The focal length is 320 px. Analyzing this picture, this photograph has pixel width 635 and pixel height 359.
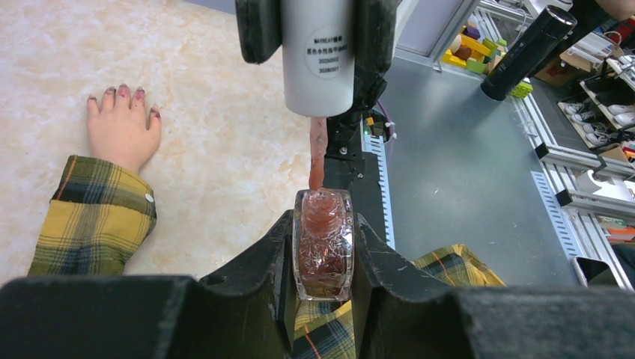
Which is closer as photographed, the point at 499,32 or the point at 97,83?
the point at 97,83

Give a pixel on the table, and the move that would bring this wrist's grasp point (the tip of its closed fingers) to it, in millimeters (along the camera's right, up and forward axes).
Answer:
(225, 149), offset (-151, 66, 350)

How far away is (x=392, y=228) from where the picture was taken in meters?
0.50

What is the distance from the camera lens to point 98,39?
55.1 centimetres

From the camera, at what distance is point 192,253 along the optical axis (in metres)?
0.40

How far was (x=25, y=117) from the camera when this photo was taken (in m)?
0.43

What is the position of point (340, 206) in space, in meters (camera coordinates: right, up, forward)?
(0.006, -0.010, 0.115)

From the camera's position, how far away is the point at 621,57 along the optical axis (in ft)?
8.08

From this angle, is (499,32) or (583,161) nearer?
(583,161)

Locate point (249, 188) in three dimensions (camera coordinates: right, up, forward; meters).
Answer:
(-0.107, -0.014, 0.473)

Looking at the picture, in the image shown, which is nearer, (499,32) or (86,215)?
(86,215)

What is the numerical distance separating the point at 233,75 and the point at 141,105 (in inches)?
7.13

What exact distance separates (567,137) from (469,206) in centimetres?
262.8

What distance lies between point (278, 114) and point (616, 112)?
9.868 ft

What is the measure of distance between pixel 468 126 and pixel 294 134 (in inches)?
15.92

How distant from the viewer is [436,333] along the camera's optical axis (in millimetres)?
38

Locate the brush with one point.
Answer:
[317,154]

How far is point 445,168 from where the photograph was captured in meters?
0.61

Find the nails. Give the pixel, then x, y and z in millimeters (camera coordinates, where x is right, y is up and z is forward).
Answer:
[123, 91], at (-294, 130, 473)

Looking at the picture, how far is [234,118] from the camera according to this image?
1.767 feet
